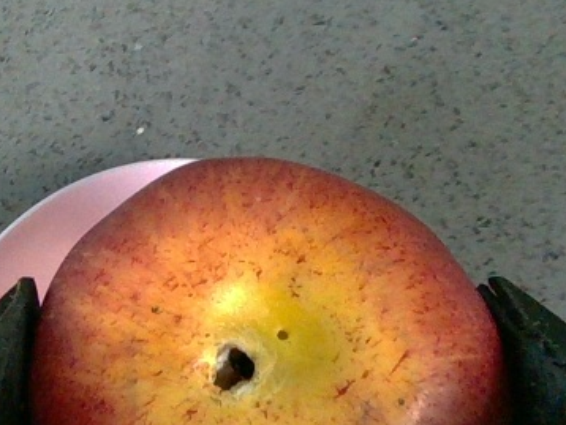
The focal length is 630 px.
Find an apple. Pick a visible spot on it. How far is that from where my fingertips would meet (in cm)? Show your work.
Where the fingertips would meet: at (252, 303), depth: about 10.2 cm
Apple: at (269, 362), depth: about 7.9 cm
Ahead = object depth - fingertip depth = 7.9 - 10.2 = -2.3 cm
Right of the fingertips: about 0.0 cm
Down from the fingertips: about 0.3 cm
Straight-line distance = sqrt(ahead^2 + right^2 + down^2) = sqrt((-2.3)^2 + 0.0^2 + 0.3^2) = 2.3 cm
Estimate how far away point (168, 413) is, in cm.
7.6
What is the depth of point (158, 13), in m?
0.241
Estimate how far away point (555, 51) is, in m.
0.252
